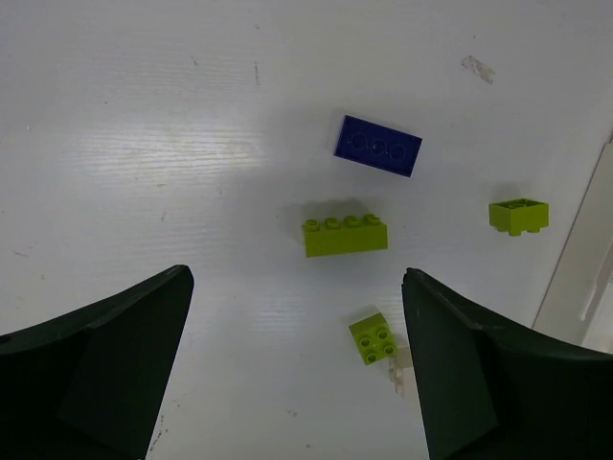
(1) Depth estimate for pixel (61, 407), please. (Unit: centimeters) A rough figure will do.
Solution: 7 cm
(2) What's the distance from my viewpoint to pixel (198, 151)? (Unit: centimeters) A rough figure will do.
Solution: 29 cm
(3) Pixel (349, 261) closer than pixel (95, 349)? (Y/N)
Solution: N
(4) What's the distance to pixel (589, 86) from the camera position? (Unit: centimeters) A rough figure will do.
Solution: 31 cm
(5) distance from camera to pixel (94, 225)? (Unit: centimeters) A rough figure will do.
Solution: 30 cm
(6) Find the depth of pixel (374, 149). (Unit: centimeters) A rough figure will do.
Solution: 30 cm
